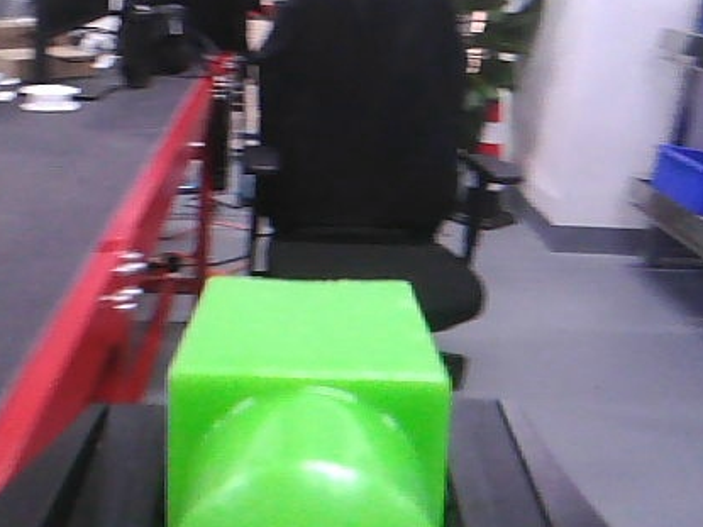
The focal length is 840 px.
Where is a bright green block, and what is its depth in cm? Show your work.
Pixel: (309, 387)
Opposite edges: (167, 469), (443, 472)
Span in the image = √((443 − 167)² + (472 − 469)²) = 276 px
Real span ≈ 3.0 cm
Depth = focal length × real span / span in the image = 840 × 3.0 / 276 = 9.1 cm
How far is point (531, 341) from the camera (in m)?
2.47
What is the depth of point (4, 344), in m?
0.81
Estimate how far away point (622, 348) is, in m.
2.46
